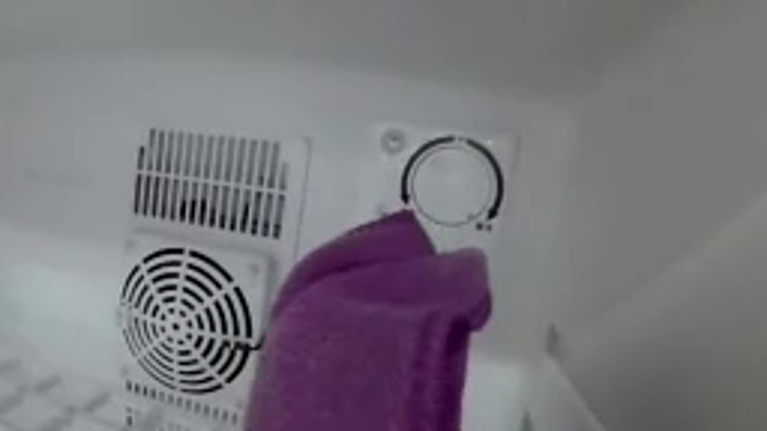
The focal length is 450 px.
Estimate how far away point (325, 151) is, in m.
0.20
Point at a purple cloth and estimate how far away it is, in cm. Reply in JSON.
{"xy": [352, 429], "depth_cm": 7.8}
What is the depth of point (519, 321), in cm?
18.5
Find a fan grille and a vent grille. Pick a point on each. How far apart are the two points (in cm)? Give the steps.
Fan grille: at (184, 312), depth: about 22.5 cm
Vent grille: at (205, 181), depth: about 21.9 cm
Offset across the image: about 6.8 cm
Depth offset = 22.5 - 21.9 = 0.6 cm
Distance = sqrt(offset across the image^2 + depth offset^2) = sqrt(6.8^2 + 0.6^2) = 6.8 cm
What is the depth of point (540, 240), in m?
0.18
